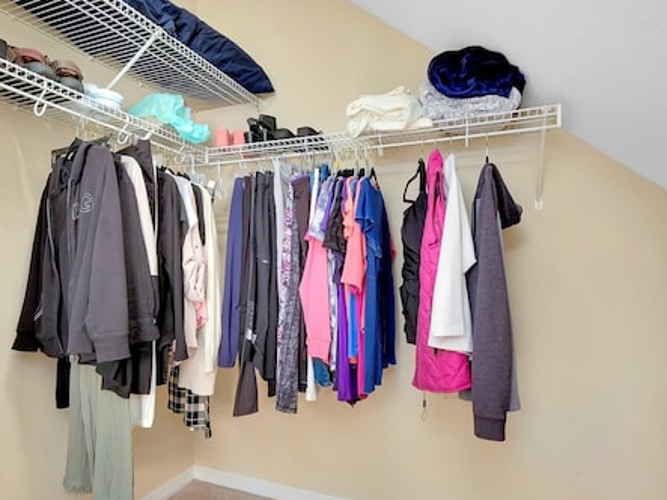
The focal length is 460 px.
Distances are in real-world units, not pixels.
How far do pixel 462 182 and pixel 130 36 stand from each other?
1.51 meters

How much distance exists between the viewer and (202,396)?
1.94 meters

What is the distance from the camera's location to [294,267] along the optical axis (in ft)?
6.26

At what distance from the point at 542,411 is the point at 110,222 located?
188cm

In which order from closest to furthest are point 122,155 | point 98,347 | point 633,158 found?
point 98,347 → point 122,155 → point 633,158

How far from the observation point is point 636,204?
6.41 ft

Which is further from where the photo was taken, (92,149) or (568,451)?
(568,451)

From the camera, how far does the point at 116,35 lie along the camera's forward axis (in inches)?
70.2

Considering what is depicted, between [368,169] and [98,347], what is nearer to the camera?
[98,347]

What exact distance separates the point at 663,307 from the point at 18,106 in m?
2.55

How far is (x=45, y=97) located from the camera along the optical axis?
1.54 meters

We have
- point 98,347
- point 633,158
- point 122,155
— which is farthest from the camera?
point 633,158

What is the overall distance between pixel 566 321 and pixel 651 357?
1.04 ft

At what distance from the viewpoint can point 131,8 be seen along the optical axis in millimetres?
1675

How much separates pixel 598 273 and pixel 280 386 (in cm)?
137

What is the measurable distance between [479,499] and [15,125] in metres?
2.45

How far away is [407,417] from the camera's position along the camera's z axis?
2.21m

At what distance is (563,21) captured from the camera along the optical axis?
1.54m

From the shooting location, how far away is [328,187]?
1.90m

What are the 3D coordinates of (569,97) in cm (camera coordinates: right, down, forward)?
(87, -56, 186)

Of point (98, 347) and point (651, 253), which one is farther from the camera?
point (651, 253)

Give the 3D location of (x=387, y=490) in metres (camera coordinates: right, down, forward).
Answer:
(0.26, 1.17, 2.23)

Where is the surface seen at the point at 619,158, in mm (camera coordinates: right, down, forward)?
(1109, -351, 1953)
